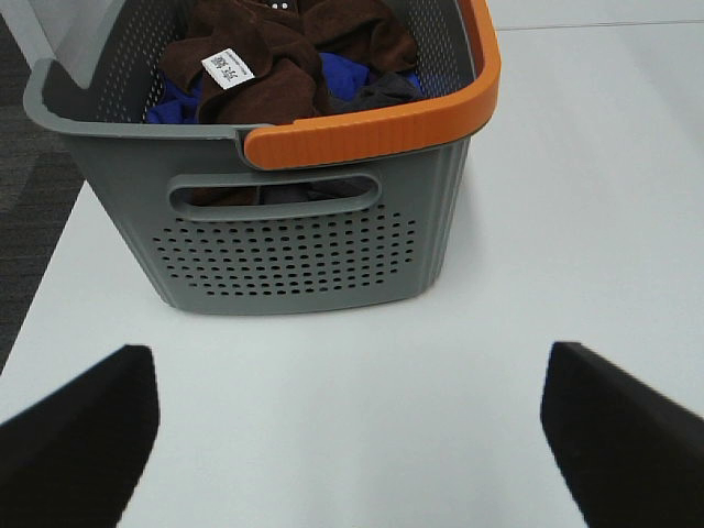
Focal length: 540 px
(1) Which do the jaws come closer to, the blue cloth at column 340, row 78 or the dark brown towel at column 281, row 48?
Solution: dark brown towel
